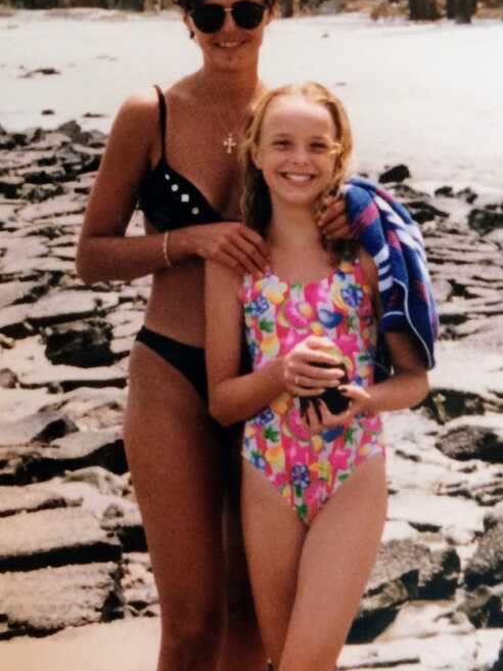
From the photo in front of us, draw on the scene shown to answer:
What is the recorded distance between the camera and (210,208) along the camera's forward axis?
313 centimetres

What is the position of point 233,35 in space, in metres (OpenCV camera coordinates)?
(-0.03, -0.56, 3.09)

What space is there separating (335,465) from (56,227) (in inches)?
422

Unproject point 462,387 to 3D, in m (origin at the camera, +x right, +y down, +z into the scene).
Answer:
(1.02, 0.25, 8.04)

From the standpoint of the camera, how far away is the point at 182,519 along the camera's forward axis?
3.01 metres

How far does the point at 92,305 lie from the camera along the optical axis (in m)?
10.0

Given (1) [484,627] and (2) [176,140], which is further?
(1) [484,627]

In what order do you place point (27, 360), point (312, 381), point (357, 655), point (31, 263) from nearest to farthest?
point (312, 381)
point (357, 655)
point (27, 360)
point (31, 263)

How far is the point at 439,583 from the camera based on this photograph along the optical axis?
534cm

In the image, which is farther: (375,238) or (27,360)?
(27,360)

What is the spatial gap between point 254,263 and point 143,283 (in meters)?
7.99

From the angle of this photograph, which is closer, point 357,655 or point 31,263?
point 357,655

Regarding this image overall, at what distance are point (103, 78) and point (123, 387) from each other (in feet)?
66.6

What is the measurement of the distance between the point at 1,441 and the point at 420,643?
271 cm

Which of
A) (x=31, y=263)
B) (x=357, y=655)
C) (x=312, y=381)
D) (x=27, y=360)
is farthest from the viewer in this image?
(x=31, y=263)

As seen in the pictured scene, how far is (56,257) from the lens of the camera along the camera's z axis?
11936mm

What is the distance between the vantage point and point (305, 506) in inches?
114

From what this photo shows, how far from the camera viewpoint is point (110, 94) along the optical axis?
83.4 feet

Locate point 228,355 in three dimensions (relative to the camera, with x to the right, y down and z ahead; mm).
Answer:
(-41, 36, 2950)

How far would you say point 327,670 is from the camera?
2.81 meters

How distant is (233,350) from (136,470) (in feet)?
1.02

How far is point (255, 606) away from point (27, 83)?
2634 cm

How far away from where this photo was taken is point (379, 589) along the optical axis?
5.19 metres
